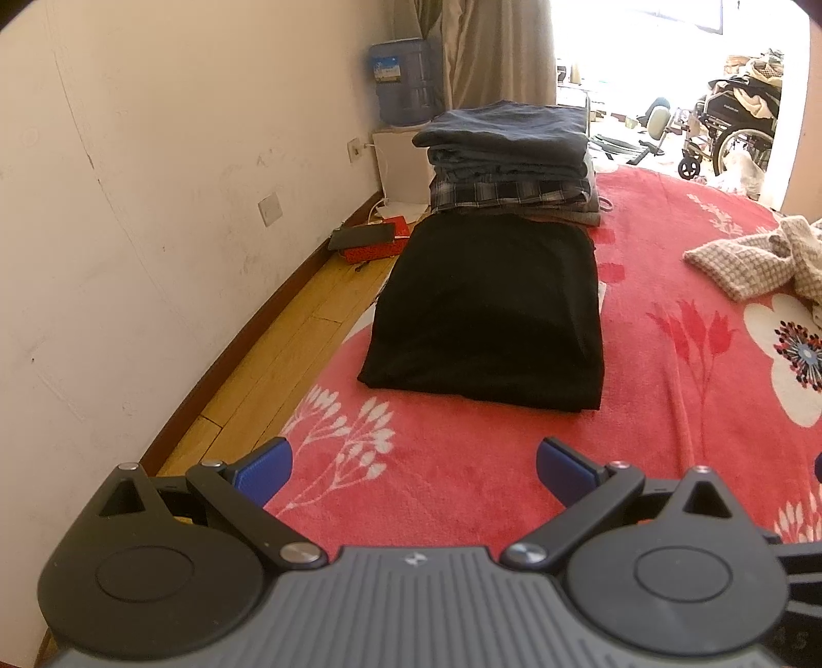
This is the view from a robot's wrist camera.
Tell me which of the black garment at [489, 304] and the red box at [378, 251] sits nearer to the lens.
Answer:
The black garment is nearer.
